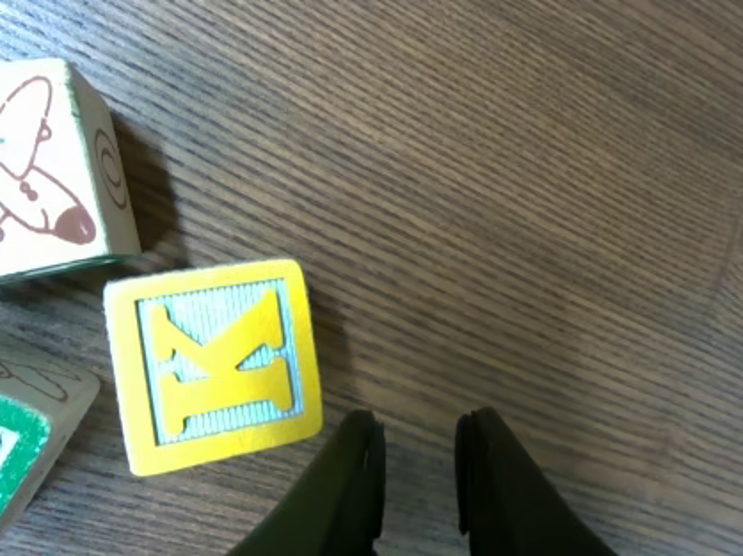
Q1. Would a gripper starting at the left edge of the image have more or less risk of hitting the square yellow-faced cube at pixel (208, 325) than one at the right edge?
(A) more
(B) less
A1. A

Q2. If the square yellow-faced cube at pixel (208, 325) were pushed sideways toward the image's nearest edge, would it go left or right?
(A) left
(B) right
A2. A

